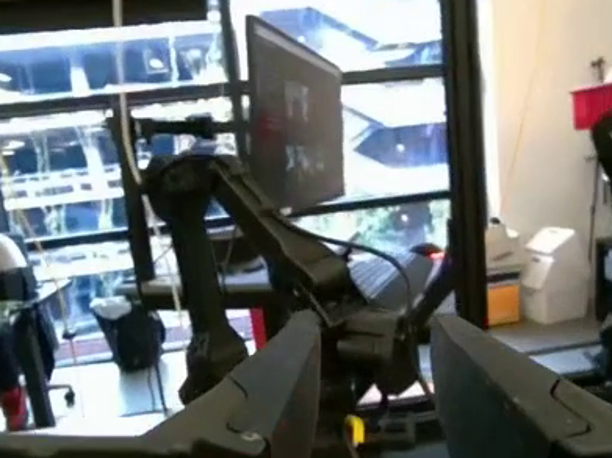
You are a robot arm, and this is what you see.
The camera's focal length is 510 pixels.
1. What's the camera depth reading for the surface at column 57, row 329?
I'd say 262 centimetres.
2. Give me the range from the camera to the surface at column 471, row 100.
The camera is 62 centimetres from the surface at column 471, row 100.
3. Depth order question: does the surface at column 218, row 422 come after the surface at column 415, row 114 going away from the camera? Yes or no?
No.
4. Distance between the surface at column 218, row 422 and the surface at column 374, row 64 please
Around 349 centimetres.
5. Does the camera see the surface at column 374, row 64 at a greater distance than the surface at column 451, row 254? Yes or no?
Yes.
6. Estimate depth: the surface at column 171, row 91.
Around 318 centimetres.
